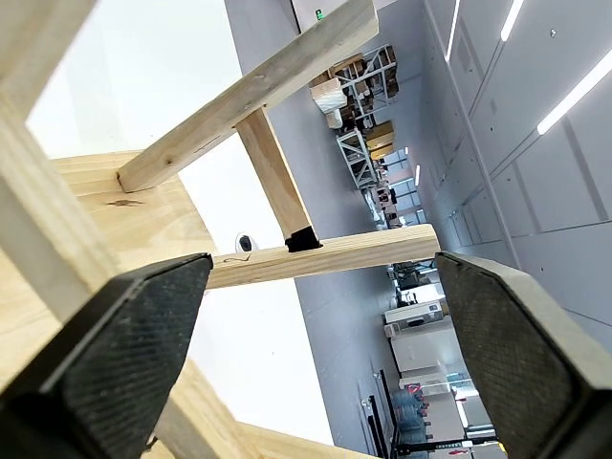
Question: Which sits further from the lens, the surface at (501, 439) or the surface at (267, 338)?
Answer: Between the surface at (267, 338) and the surface at (501, 439), the more distant from the lens is the surface at (267, 338).

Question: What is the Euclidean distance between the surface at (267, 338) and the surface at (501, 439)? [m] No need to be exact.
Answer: A straight line from the surface at (267, 338) to the surface at (501, 439) would be 0.34 m long.

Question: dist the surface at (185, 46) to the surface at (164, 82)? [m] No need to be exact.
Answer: As the crow flies, the surface at (185, 46) to the surface at (164, 82) is 0.11 m.

